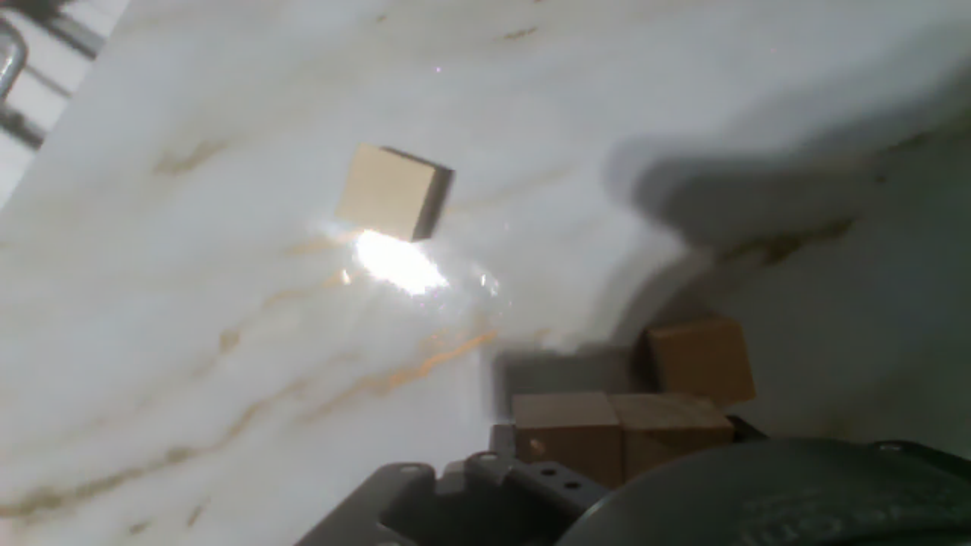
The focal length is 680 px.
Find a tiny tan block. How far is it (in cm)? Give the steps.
Position in the image: (700, 351)
Edge pixels: (657, 374), (746, 355)
Size in pixels = √((746 - 657)² + (374 - 355)²) = 91 px
Physical size ≈ 3.3 cm
Distance from the camera = focal length × physical size / size in pixels = 680 × 3.3 / 91 = 24.7 cm
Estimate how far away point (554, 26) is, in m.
0.273
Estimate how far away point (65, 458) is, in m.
0.289
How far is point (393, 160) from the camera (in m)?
0.249
